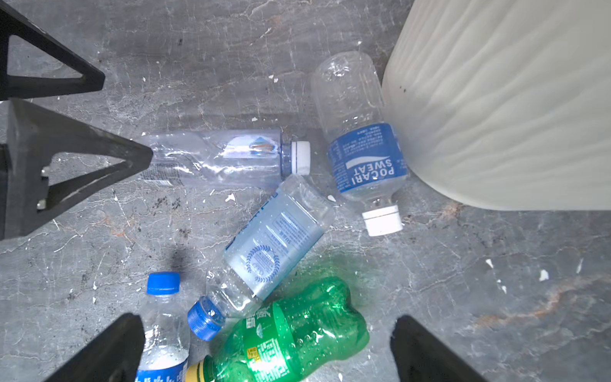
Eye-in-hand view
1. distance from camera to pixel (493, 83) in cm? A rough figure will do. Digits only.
15
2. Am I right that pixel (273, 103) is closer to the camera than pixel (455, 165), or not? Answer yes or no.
No
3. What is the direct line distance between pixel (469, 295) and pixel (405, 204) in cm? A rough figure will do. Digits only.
10
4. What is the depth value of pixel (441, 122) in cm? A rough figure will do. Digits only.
21
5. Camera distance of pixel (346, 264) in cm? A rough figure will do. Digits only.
28
